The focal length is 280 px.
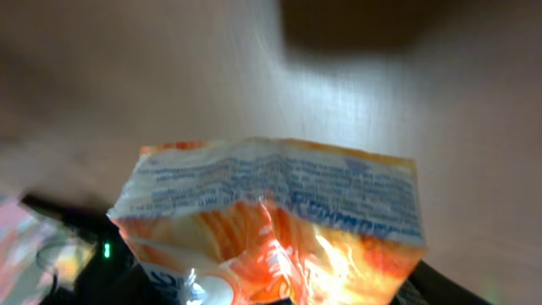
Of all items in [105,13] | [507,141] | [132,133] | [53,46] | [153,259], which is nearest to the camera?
[153,259]

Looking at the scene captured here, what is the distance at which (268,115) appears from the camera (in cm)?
14.6

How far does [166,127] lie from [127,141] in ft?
0.180

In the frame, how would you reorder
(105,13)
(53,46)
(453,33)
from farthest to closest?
(53,46)
(105,13)
(453,33)

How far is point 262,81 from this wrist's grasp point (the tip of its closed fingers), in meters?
0.077

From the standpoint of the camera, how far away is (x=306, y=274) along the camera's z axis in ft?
0.207

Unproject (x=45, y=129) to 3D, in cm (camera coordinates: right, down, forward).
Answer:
(-20.9, -2.1, 25.5)

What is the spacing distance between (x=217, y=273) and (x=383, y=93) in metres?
0.094

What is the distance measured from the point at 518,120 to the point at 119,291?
0.468 ft

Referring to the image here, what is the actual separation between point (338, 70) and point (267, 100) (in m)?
0.040

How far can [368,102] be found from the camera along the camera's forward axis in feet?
0.393

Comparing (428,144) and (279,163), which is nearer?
(279,163)

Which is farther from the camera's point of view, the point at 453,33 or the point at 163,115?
the point at 163,115

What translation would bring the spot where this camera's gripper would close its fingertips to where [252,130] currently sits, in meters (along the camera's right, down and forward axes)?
(-0.009, -0.047, 0.064)

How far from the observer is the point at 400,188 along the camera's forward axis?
63mm

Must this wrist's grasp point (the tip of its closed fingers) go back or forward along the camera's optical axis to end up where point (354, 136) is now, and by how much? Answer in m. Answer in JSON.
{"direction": "forward", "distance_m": 0.042}

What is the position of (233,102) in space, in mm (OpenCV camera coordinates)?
(-19, -26, 148)

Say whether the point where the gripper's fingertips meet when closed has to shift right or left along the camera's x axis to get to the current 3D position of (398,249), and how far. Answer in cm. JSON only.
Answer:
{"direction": "right", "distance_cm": 2.6}

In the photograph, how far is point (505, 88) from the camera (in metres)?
0.098

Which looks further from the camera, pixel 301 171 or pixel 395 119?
pixel 395 119

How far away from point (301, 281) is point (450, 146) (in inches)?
3.89

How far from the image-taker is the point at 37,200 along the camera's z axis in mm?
481

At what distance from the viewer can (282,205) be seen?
0.059 metres

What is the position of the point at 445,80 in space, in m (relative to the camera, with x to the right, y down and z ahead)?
(0.067, -0.027, 0.103)

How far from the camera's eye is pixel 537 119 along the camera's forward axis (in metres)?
0.102

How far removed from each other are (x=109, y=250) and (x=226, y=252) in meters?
0.451

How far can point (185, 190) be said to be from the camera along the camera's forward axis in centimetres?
6.1
